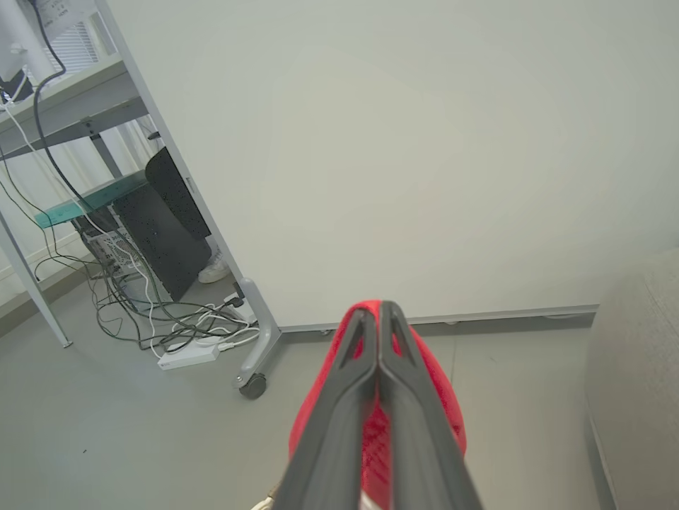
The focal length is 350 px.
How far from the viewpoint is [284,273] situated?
2.864 ft

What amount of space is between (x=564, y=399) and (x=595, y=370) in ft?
0.800

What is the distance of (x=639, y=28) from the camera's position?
1.514ft

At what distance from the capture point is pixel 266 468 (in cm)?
67.5

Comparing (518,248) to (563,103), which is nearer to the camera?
(563,103)

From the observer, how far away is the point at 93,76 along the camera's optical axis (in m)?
0.798

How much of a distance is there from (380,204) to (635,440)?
0.544 metres

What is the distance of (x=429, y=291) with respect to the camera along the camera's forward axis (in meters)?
0.775

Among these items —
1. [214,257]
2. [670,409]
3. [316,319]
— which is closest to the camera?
[670,409]

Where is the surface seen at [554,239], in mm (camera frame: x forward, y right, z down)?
(636, 419, -31)

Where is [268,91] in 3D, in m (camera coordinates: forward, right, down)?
(0.667, -0.127, -0.297)

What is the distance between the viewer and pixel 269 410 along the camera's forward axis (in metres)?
0.813

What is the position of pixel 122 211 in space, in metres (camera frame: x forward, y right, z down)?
(1.403, -0.823, -0.162)

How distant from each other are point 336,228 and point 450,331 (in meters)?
0.399

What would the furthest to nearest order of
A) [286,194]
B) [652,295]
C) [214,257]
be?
[214,257], [286,194], [652,295]

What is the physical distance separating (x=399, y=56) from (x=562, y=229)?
42.7 centimetres

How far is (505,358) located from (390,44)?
65.2 centimetres

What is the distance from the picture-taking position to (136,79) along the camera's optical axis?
73.7cm

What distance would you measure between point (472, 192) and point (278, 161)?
38.9 centimetres

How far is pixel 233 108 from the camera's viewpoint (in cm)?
70.5

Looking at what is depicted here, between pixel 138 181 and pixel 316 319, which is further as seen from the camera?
pixel 138 181

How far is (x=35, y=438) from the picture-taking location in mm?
1008

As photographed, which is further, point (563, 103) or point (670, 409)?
point (563, 103)
